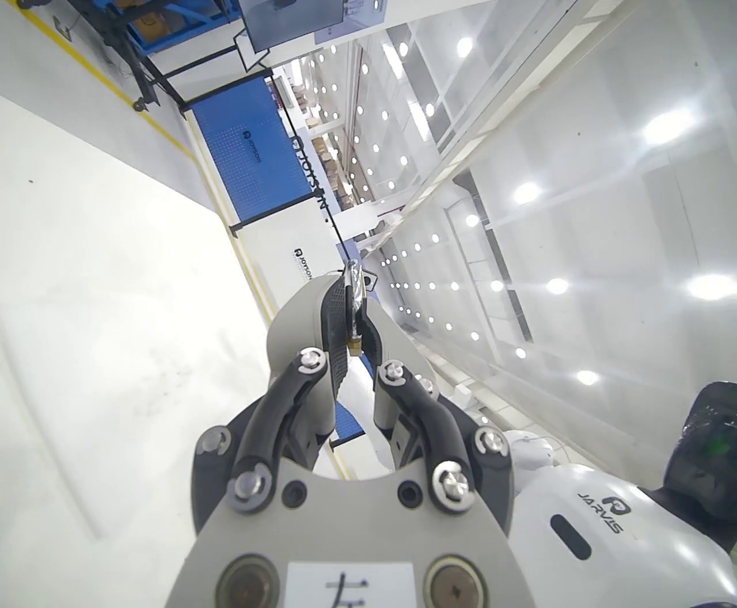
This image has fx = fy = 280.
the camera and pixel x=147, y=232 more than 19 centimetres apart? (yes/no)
yes
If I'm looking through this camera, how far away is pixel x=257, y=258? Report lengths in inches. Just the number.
128.0
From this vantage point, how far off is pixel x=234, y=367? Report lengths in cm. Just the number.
54.7
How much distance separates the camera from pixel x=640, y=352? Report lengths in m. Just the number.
3.565
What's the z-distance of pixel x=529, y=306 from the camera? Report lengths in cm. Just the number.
483.3
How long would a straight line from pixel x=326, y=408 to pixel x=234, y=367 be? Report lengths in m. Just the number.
0.517
